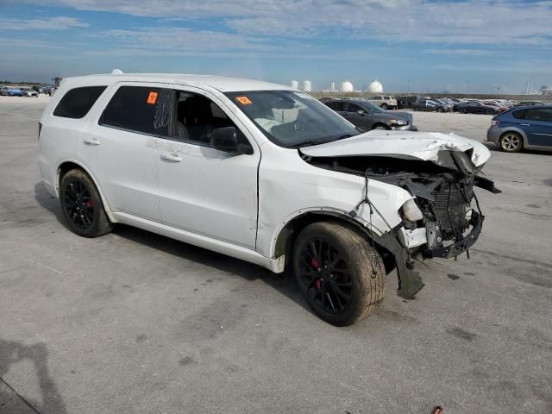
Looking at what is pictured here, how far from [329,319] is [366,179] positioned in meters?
1.13

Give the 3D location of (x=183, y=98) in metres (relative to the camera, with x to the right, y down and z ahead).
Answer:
(-0.87, -1.02, 4.41)

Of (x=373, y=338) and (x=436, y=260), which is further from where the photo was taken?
(x=436, y=260)

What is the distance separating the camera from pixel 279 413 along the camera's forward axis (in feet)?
8.71

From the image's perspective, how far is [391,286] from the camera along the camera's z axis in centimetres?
429

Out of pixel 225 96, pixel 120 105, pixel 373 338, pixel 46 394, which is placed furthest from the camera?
pixel 120 105

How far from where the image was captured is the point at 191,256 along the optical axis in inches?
194

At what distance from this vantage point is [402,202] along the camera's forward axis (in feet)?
10.4

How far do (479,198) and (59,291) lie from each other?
6472 mm

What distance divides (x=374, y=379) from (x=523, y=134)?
12977 millimetres

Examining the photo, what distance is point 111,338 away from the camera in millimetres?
3379

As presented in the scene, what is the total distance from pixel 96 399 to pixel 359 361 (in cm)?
166

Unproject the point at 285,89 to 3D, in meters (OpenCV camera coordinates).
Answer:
(0.10, -1.23, 4.92)

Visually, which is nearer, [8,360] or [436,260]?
[8,360]

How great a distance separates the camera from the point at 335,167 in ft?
11.6

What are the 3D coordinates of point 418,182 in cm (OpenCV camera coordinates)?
(112, -19, 368)

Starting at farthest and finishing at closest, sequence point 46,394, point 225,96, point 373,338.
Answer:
point 225,96 → point 373,338 → point 46,394

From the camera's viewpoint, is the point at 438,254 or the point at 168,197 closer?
the point at 438,254

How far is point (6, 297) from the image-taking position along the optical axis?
3979mm

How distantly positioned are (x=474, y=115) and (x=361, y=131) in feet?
150

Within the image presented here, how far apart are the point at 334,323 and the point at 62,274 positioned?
8.66ft

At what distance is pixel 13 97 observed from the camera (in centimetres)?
5281

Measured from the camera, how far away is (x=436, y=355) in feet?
10.6
